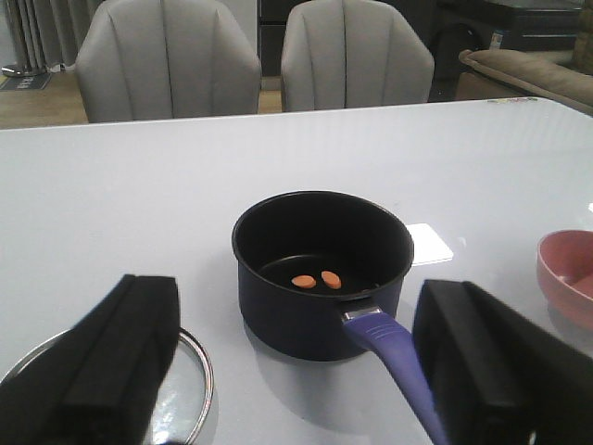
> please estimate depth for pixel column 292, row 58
Its depth is about 128.9 centimeters.
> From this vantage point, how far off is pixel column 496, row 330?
Roughly 8.6 centimeters.
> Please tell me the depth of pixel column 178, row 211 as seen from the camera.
That's 61.6 centimeters.
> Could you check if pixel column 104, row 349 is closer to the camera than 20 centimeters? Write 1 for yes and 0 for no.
1
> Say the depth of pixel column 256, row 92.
130.1 centimeters.
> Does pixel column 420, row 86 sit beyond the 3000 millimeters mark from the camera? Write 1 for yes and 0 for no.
0
